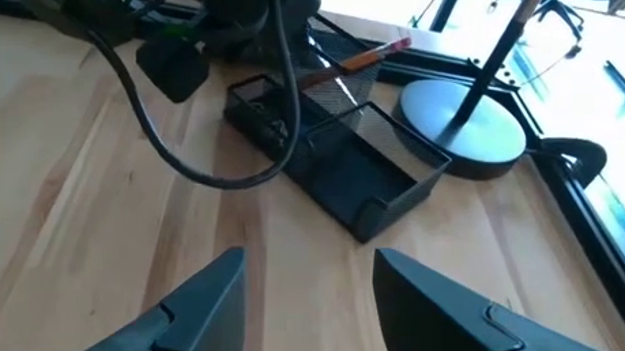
Which is the far one, the surface at [3, 290] or the surface at [346, 193]?
[1] the surface at [346, 193] [2] the surface at [3, 290]
Answer: [1]
Nearer to camera: the surface at [142, 208], or the surface at [579, 55]?
[1] the surface at [579, 55] [2] the surface at [142, 208]
Answer: [2]
Tell me the distance from the viewpoint to the surface at [301, 298].
[1] 1397 millimeters [2] 169 millimeters [3] 342 millimeters [4] 691 millimeters
Answer: [3]
Let me know whether the surface at [110, 193] is farther from the camera than 560 millimeters.
[1] Yes [2] No
Answer: [2]
Estimate the distance that separates the surface at [301, 298] and the surface at [170, 177].
[1] 85 millimeters [2] 24 millimeters [3] 45 millimeters [4] 161 millimeters
Answer: [4]
Using depth, how far is the surface at [579, 55] from the surface at [346, 193]?
[1] 3714 millimeters [2] 14749 millimeters [3] 1864 millimeters [4] 7401 millimeters
Answer: [1]
please estimate depth for the surface at [170, 177]
[1] 143 millimeters [2] 237 millimeters [3] 86 millimeters [4] 394 millimeters
Answer: [4]
